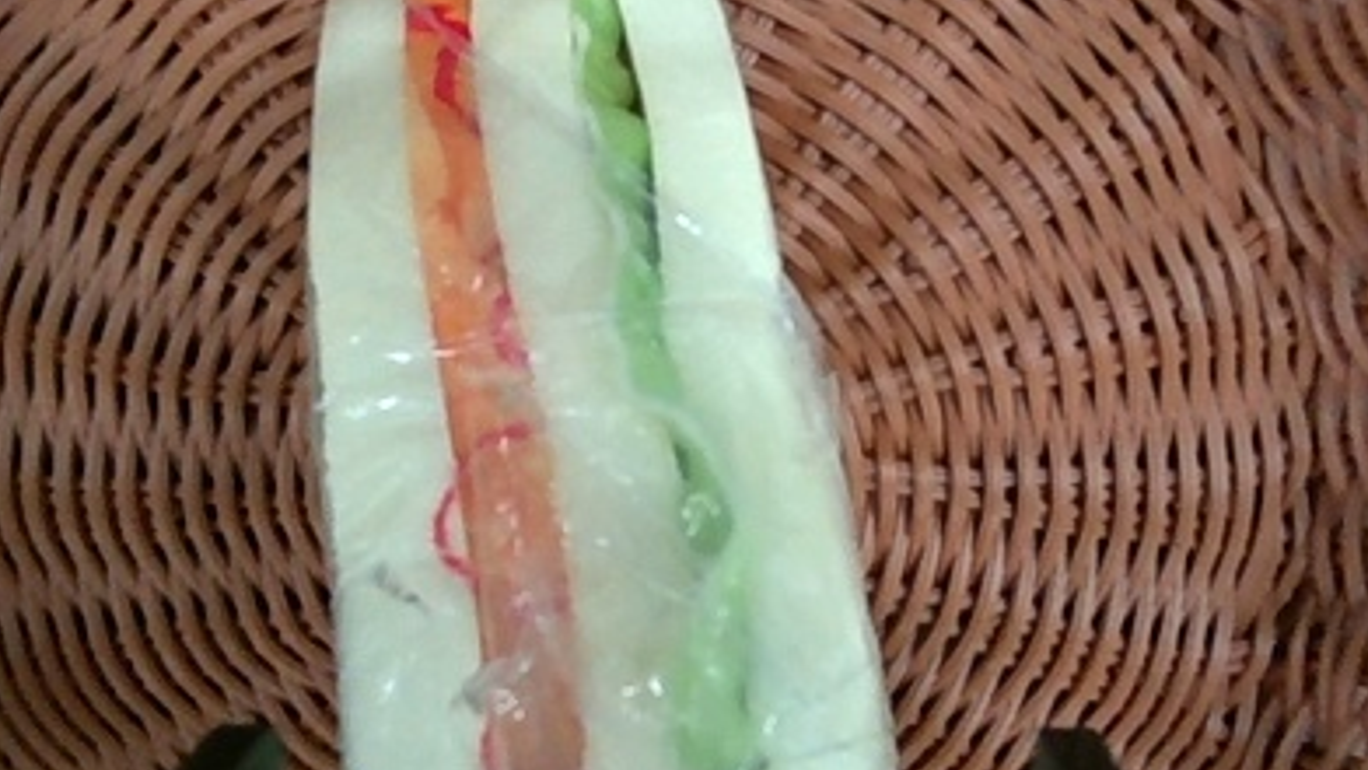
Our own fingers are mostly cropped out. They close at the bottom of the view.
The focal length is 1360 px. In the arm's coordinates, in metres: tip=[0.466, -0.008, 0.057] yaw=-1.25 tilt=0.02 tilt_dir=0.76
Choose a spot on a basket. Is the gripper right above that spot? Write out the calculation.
Basket: at (1254, 117)
Where the gripper would land: (667, 760)
Offset right in the image ≈ 0.080 m
Offset up in the image ≈ 0.077 m
Image right, in the arm's axes = (cos(yaw), sin(yaw)) = (cos(-1.25), sin(-1.25)) = (0.315, -0.949)
Image up, in the arm's axes = (-sin(yaw), cos(yaw)) = (0.949, 0.315)
Move = offset right * image right + offset up * image up = 0.080 * (0.315, -0.949) + 0.077 * (0.949, 0.315) = (0.098, -0.052) m
New position = tip + move = (0.466, -0.008) + (0.098, -0.052) = (0.564, -0.060) m
Length of the move = sqrt(0.098^2 + (-0.052)^2) = 0.111 m
Lined up (within 0.02 m)? 0.111 >= 0.02, so no
